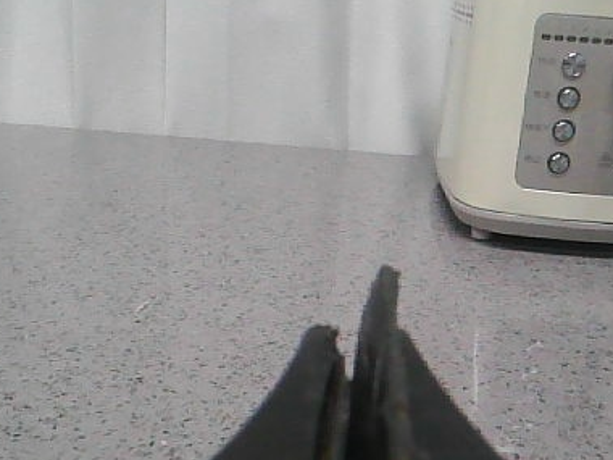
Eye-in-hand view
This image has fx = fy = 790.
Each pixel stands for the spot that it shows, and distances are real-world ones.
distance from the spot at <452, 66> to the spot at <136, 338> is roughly 12.8 in
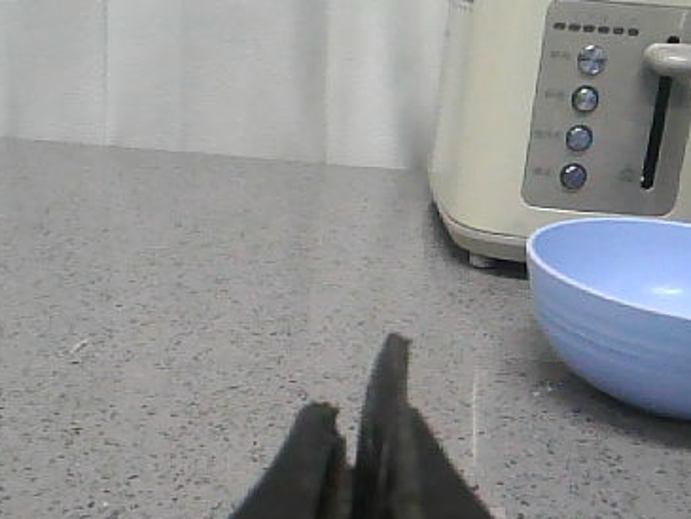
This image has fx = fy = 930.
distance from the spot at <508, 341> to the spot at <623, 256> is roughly 2.7 in
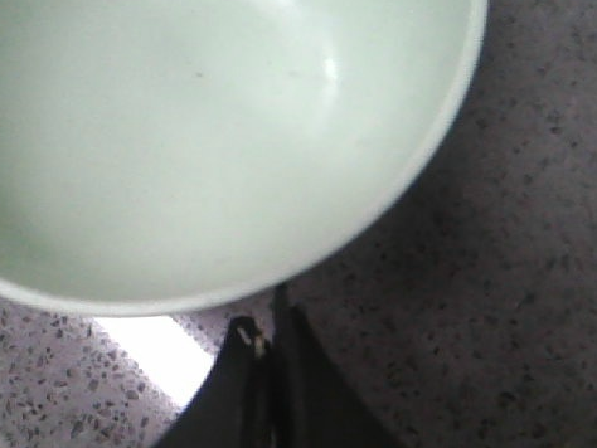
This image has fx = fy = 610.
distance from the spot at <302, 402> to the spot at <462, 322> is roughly 3.2 in
